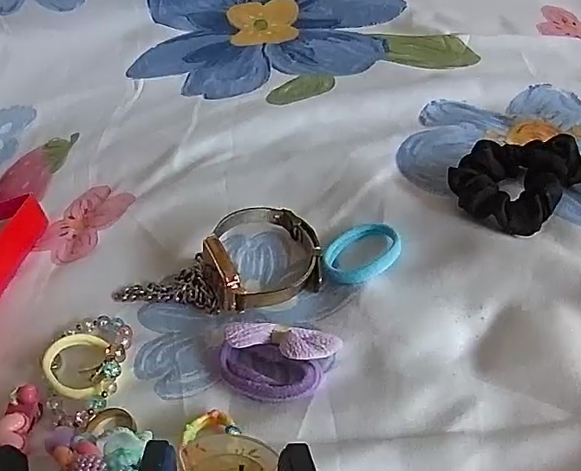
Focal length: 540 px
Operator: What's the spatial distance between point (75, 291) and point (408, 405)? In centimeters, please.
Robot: 20.3
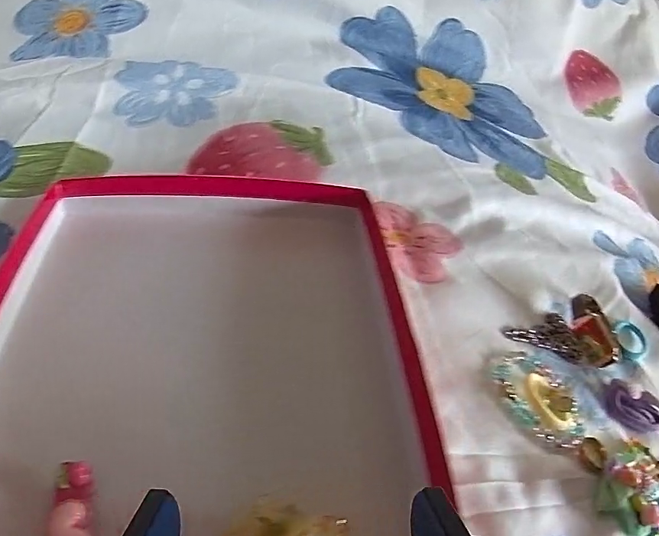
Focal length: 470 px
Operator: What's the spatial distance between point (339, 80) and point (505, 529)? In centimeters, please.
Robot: 46.2
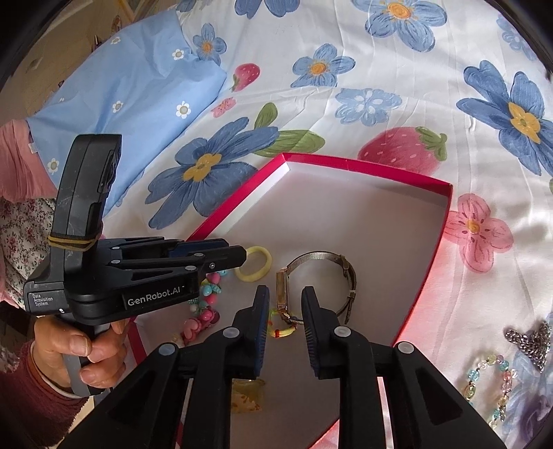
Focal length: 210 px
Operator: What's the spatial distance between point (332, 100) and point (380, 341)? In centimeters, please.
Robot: 36.2
